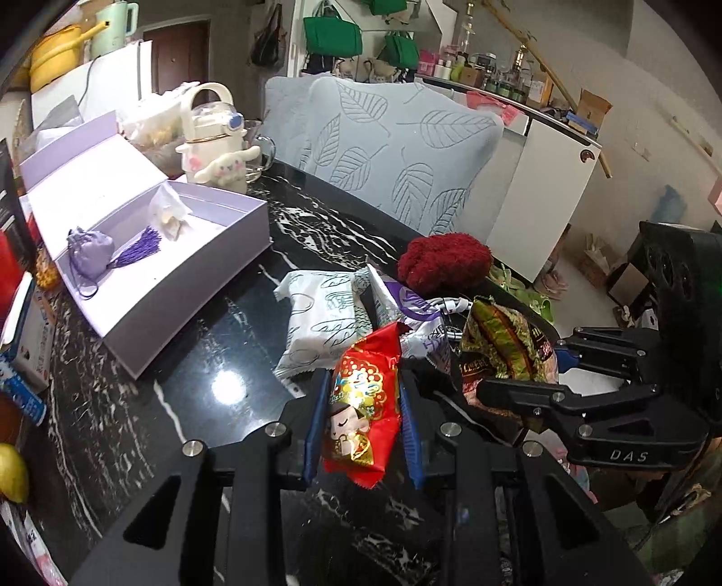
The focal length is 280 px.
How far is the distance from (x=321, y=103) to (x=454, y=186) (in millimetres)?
363

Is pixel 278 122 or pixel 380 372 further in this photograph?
pixel 278 122

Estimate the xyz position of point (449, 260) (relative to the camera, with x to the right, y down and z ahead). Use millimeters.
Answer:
(84, -42, 249)

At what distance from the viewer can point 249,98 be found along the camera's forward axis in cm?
208.2

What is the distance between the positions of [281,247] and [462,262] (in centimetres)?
20.6

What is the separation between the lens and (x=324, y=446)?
3.75 inches

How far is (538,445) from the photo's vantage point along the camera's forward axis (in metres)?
0.063

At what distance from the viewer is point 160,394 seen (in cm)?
17.8

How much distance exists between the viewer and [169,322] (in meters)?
0.206

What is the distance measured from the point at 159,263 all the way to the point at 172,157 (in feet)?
1.089

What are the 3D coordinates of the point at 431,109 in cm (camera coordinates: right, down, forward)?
(14.1, -38.4, 43.1)

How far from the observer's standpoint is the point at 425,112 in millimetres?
438

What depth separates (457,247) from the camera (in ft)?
0.859

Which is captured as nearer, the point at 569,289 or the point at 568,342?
the point at 568,342

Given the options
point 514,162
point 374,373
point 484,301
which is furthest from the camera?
point 514,162

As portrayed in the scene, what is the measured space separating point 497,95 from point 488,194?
60.2cm

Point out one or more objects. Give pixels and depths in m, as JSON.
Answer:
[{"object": "counter", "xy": [181, 397], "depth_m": 0.180}, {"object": "red snack packet", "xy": [361, 397], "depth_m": 0.100}]

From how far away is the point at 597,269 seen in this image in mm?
1648
